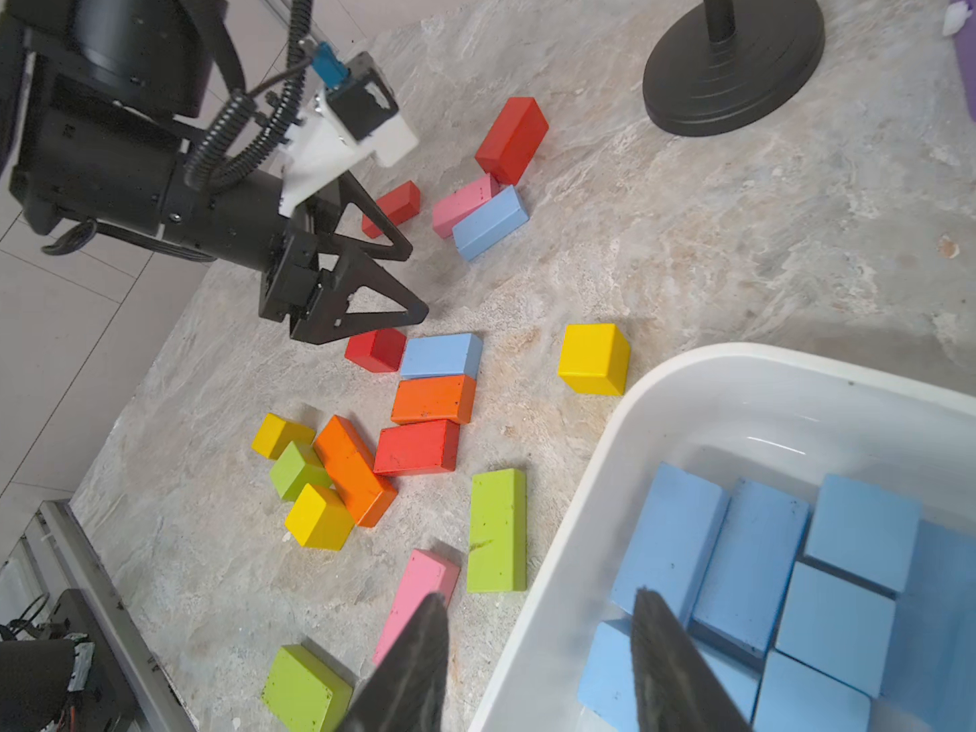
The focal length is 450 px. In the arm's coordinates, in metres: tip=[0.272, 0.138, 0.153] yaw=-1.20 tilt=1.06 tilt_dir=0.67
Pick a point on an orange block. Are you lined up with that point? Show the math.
Orange block: at (368, 493)
Spot straight below the gripper: (687, 625)
Gap right in the image ≈ -0.202 m
Gap up in the image ≈ 0.073 m
Image right, in the arm's axes = (cos(yaw), sin(yaw)) = (cos(-1.20), sin(-1.20)) = (0.362, -0.932)
Image up, in the arm's axes = (-sin(yaw), cos(yaw)) = (0.932, 0.362)
Move = gap right × image right + gap up × image up = -0.202 × (0.362, -0.932) + 0.073 × (0.932, 0.362) = (-0.005, 0.215) m
Target = tip + move = (0.272, 0.138) + (-0.005, 0.215) = (0.267, 0.353) m
Distance to move = √((-0.005)² + 0.215²) = 0.215 m
Lined up (within 0.02 m)? 0.215 ≥ 0.02, so no
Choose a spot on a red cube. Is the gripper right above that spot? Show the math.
Red cube: at (515, 135)
Spot straight below the gripper: (687, 625)
Gap right in the image ≈ -0.082 m
Gap up in the image ≈ 0.326 m
Image right, in the arm's axes = (cos(yaw), sin(yaw)) = (cos(-1.20), sin(-1.20)) = (0.362, -0.932)
Image up, in the arm's axes = (-sin(yaw), cos(yaw)) = (0.932, 0.362)
Move = gap right × image right + gap up × image up = -0.082 × (0.362, -0.932) + 0.326 × (0.932, 0.362) = (0.274, 0.194) m
Target = tip + move = (0.272, 0.138) + (0.274, 0.194) = (0.546, 0.332) m
Distance to move = √(0.274² + 0.194²) = 0.336 m
Lined up (within 0.02 m)? 0.336 ≥ 0.02, so no
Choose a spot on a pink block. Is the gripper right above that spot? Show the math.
Pink block: at (475, 194)
Spot straight below the gripper: (687, 625)
Gap right in the image ≈ -0.128 m
Gap up in the image ≈ 0.298 m
Image right, in the arm's axes = (cos(yaw), sin(yaw)) = (cos(-1.20), sin(-1.20)) = (0.362, -0.932)
Image up, in the arm's axes = (-sin(yaw), cos(yaw)) = (0.932, 0.362)
Move = gap right × image right + gap up × image up = -0.128 × (0.362, -0.932) + 0.298 × (0.932, 0.362) = (0.231, 0.227) m
Target = tip + move = (0.272, 0.138) + (0.231, 0.227) = (0.503, 0.365) m
Distance to move = √(0.231² + 0.227²) = 0.324 m
Lined up (within 0.02 m)? 0.324 ≥ 0.02, so no
